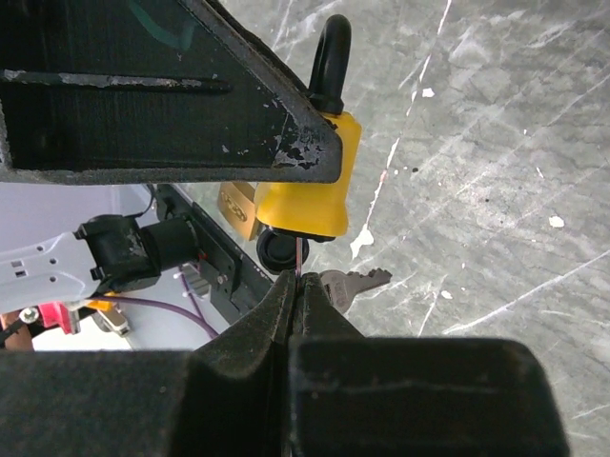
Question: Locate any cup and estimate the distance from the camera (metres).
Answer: I can't find the cup in this picture.

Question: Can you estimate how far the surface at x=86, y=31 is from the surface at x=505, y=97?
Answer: The distance is about 0.216 meters.

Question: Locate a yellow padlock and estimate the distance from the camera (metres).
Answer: x=307, y=195, 0.119 meters

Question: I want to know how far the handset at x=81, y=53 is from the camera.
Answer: I can't tell, because I don't see any handset.

